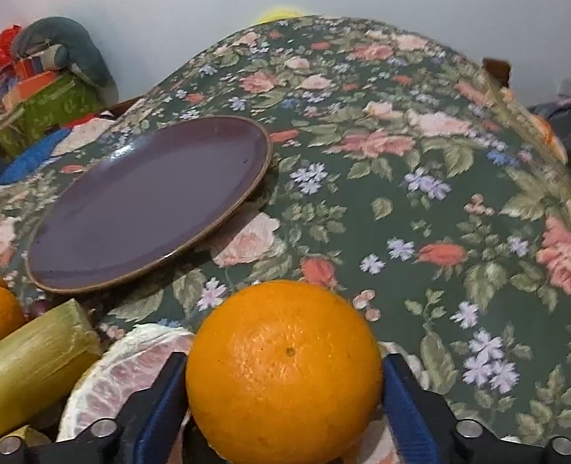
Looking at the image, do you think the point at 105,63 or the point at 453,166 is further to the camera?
the point at 105,63

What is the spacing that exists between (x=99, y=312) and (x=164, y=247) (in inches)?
2.00

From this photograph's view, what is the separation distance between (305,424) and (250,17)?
1.494 m

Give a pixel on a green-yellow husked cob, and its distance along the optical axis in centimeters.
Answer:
(9, 369), 9.7 centimeters

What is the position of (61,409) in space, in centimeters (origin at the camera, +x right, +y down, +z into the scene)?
(-9.7, 7.3, 11.1)

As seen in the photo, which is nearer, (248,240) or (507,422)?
(507,422)

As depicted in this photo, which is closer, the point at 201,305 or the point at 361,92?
the point at 201,305

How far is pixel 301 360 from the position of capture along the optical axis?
0.087 m

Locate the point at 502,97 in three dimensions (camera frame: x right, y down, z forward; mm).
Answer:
(273, -181, 355)

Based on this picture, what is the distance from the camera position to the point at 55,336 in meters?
0.113

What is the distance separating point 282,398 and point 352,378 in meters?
0.020

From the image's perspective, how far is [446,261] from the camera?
157mm

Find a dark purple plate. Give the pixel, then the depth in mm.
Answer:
[149, 213], 223 mm

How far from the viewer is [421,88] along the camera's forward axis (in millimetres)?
339

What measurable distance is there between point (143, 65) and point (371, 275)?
1.684 m

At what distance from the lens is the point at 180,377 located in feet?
0.314

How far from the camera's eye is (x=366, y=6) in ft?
3.659

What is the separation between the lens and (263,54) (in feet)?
1.526

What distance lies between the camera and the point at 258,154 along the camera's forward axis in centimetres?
22.2
